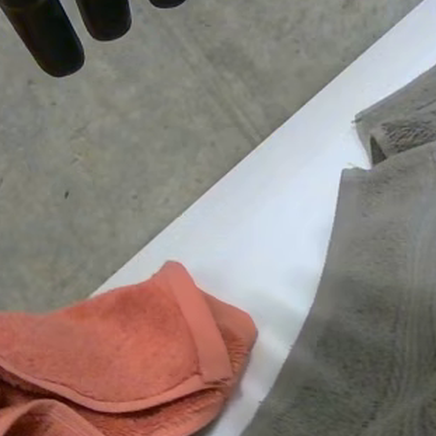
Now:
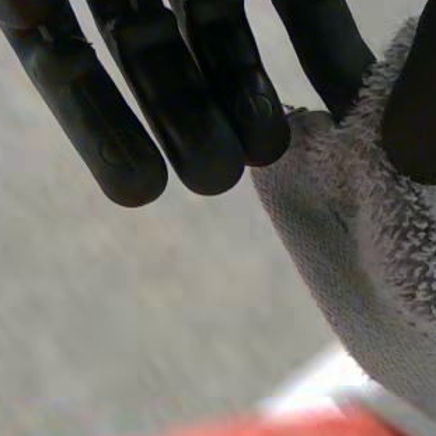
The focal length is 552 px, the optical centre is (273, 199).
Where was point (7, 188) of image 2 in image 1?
out of view
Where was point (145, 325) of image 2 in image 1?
out of view
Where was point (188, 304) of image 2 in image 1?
out of view
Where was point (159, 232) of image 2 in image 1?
out of view
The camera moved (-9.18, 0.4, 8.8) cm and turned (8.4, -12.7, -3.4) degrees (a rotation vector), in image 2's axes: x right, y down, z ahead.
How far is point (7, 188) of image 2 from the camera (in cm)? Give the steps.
Match in image 1: out of view, so can't triangulate
Depth by eye ≈ 48.7 cm
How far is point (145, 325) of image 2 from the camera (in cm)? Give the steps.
Match in image 1: out of view, so can't triangulate
Depth by eye ≈ 51.0 cm
